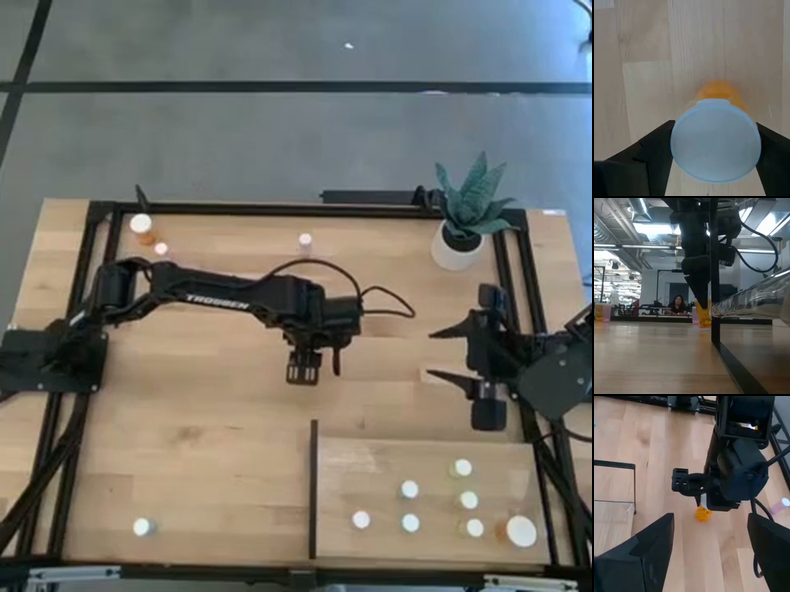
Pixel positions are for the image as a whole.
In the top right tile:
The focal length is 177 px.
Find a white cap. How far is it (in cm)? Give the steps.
Pixel: (715, 138)
Endpoints: (685, 112), (746, 174)
Size in pixels = sqrt((746 - 685)^2 + (174 - 112)^2) = 87 px
Real size: about 4.3 cm
Depth = focal length * real size / size in pixels = 177 * 4.3 / 87 = 8.7 cm
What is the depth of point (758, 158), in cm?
8.5
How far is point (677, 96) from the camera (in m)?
0.16
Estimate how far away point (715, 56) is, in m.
0.15
